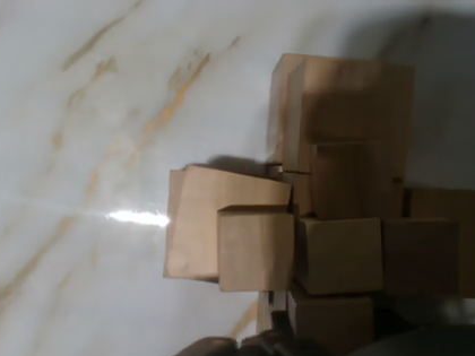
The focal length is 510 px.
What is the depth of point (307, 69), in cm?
22.4
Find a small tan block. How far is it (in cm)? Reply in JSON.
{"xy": [338, 243], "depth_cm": 20.0}
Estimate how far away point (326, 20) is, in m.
0.329
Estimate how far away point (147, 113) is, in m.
0.326
